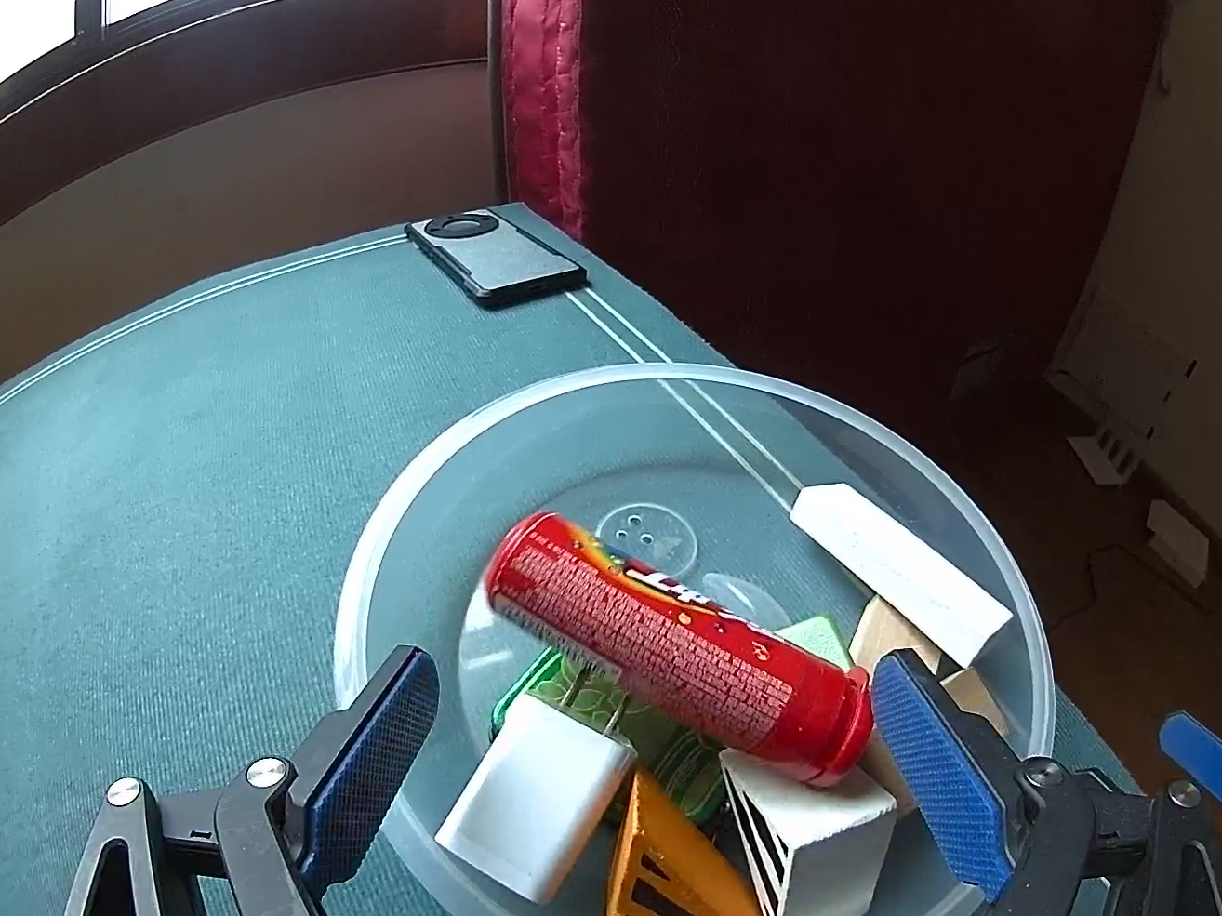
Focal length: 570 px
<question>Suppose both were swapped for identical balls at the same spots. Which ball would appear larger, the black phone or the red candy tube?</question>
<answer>the red candy tube</answer>
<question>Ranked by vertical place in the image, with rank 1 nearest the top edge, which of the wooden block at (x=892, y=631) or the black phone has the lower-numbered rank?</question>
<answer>the black phone</answer>
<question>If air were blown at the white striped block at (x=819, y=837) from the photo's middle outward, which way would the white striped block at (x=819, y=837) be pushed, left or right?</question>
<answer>right</answer>
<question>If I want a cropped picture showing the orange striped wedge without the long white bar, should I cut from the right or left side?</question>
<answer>right</answer>
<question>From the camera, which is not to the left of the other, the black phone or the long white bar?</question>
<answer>the long white bar</answer>
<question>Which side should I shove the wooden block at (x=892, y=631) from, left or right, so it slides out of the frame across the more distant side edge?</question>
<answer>right</answer>
